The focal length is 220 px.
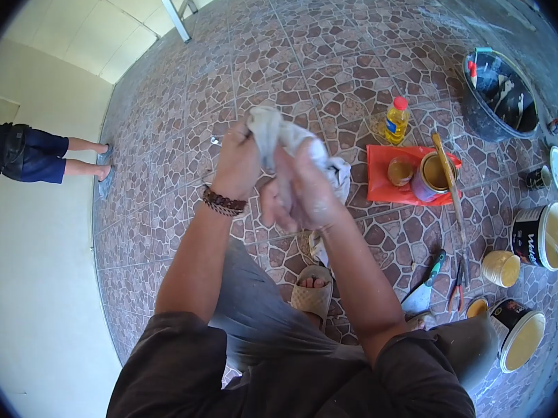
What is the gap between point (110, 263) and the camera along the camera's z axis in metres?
1.127

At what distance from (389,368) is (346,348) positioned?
0.174 metres

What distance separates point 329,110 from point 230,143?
1.676 feet

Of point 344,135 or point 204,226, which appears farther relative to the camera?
point 344,135

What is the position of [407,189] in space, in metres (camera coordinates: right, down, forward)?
(0.355, -0.055, 0.516)

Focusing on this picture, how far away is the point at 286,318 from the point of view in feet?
1.092

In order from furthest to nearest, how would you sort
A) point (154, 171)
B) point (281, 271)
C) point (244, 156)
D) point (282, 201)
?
1. point (154, 171)
2. point (281, 271)
3. point (282, 201)
4. point (244, 156)

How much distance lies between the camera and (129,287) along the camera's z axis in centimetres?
99.1

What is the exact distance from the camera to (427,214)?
486 millimetres

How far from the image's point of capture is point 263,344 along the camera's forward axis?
1.027ft

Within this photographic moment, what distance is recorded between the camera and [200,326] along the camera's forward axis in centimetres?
24.8

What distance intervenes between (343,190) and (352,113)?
0.274 m

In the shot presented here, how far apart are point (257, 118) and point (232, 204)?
106 millimetres

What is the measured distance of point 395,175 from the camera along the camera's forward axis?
19.88 inches

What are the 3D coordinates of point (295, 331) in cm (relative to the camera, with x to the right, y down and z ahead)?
(3.0, 21.8, 33.8)

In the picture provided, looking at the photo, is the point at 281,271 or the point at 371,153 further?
the point at 281,271

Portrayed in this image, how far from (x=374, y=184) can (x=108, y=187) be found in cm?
166.0

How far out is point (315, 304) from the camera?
0.523m

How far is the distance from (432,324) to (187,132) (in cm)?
119.0

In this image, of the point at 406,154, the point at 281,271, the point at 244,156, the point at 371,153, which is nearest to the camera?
the point at 244,156

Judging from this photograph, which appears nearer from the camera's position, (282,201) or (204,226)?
(204,226)

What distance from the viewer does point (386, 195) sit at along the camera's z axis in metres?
0.533

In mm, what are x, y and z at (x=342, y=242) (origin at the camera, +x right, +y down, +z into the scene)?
(83, 44, 270)
